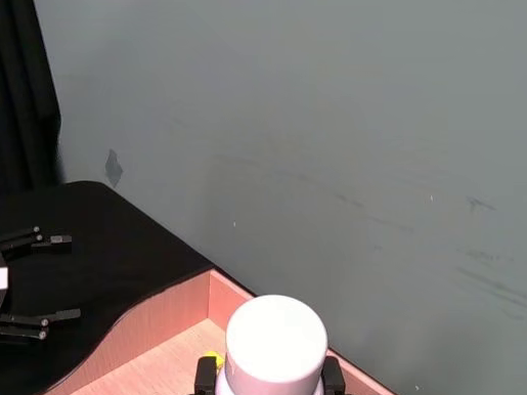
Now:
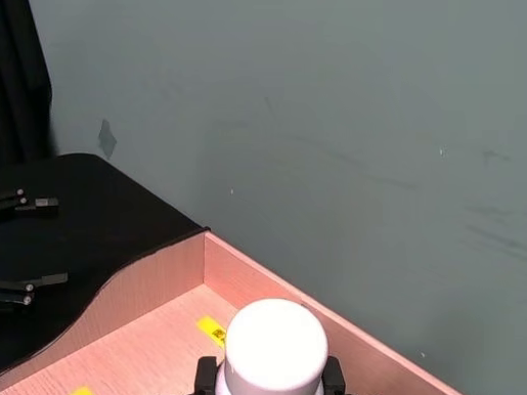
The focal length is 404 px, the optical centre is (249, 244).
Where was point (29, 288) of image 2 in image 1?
[44, 323]
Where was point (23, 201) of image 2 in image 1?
[38, 238]
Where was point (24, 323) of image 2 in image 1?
[33, 352]
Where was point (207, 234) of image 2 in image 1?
[212, 272]
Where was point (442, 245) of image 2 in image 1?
[433, 284]
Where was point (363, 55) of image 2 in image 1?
[359, 108]
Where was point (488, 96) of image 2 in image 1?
[473, 151]
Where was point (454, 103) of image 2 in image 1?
[443, 156]
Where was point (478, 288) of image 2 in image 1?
[467, 325]
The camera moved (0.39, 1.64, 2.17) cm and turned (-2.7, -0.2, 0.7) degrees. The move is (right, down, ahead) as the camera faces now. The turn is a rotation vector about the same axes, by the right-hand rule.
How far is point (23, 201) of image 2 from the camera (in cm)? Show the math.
Same point in image 1: (38, 238)
Lens distortion: small
Without the rotation = (38, 238) rotated by (2.7, 0.2, -0.7) degrees = (39, 222)
Shift in y = 222 − 201 = 21 px
Pixels from centre = 222 − 244 = -22 px
Depth = (focal length × move down − pixels from centre × move ahead) ÷ shift = (404 × 1.64 − (-22) × 2.17) ÷ 21 = (662.56 − (-47.74)) ÷ 21 = 710.3 ÷ 21 = 33.8 cm
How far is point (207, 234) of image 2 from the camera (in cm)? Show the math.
Same point in image 1: (212, 272)
Lens distortion: small
Without the rotation = (212, 272) rotated by (2.7, 0.2, -0.7) degrees = (214, 253)
Shift in y = 253 − 234 = 19 px
Pixels from centre = 253 − 244 = 9 px
Depth = (focal length × move down − pixels from centre × move ahead) ÷ shift = (404 × 1.64 − 9 × 2.17) ÷ 19 = (662.56 − 19.53) ÷ 19 = 643.03 ÷ 19 = 33.8 cm
